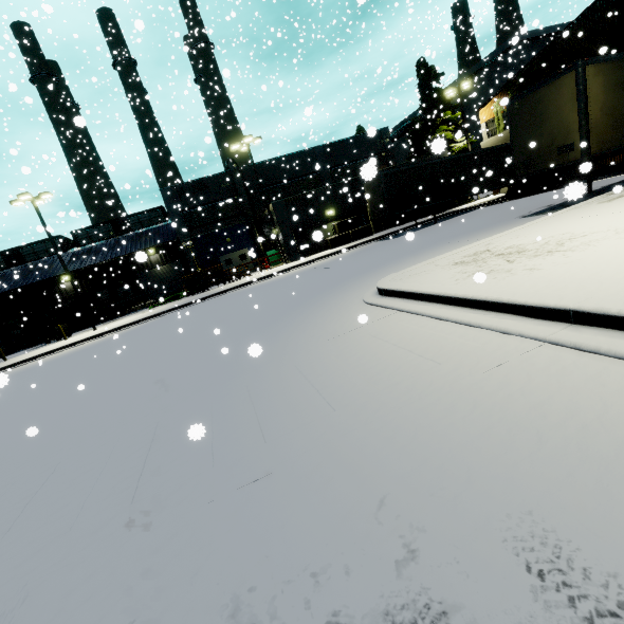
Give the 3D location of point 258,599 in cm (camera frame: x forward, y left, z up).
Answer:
(194, 32, -169)

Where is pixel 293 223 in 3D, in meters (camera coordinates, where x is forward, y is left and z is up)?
(28.13, 1.57, 7.27)

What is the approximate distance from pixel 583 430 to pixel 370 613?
1.94m

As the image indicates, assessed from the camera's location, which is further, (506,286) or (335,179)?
(335,179)

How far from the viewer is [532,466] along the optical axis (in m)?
2.28

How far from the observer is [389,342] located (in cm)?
522

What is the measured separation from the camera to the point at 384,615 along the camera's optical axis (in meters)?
1.69

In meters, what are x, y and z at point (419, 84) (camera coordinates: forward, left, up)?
(34.52, -10.60, 22.58)

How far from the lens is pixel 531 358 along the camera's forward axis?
142 inches

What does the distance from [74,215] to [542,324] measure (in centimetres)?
1017

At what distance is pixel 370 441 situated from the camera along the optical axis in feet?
10.0

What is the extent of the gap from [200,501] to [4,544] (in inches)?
83.7

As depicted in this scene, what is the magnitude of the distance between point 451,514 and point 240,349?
600cm

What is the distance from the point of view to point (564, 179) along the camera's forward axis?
26.9 metres

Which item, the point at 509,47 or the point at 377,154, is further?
the point at 509,47

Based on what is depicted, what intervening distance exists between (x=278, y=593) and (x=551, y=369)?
120 inches

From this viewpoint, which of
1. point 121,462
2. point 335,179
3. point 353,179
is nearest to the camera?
point 121,462

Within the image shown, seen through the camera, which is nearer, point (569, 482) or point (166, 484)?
point (569, 482)

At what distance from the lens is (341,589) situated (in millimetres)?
1860

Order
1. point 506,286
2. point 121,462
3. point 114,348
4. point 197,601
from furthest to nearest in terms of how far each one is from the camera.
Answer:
point 114,348 > point 506,286 > point 121,462 > point 197,601

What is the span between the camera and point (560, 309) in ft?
13.0

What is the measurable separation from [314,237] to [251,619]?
3.75 metres

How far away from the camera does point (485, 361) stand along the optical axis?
12.5 ft
